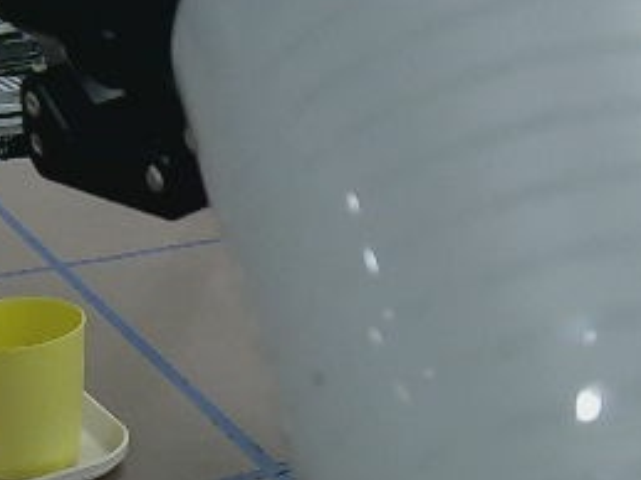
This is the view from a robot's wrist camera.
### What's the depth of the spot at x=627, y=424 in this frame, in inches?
3.9 in

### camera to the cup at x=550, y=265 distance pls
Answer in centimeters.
10.4 cm

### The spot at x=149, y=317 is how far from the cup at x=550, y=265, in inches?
29.9 in

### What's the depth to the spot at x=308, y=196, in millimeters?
118 mm

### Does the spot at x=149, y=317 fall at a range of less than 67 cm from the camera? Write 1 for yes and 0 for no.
0

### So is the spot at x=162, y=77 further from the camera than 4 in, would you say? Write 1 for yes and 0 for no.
1

